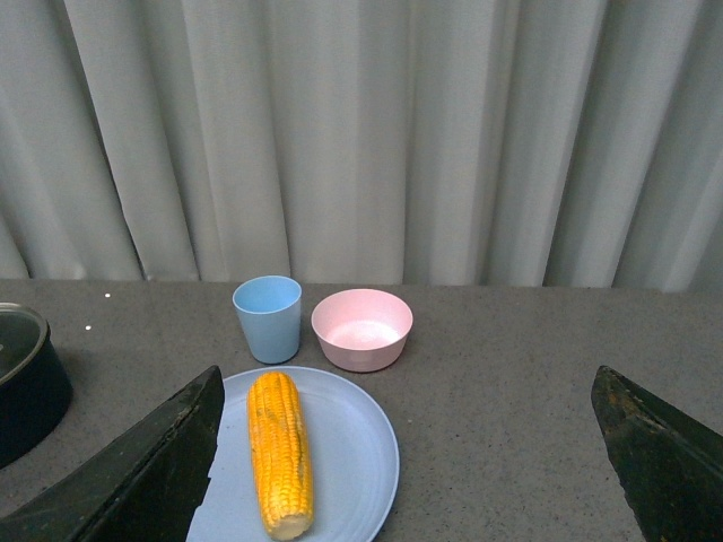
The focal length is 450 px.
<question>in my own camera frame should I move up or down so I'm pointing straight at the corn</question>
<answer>Down.</answer>
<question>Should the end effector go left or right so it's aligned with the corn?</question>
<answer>Left.</answer>
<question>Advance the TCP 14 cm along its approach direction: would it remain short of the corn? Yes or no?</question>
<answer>Yes.</answer>
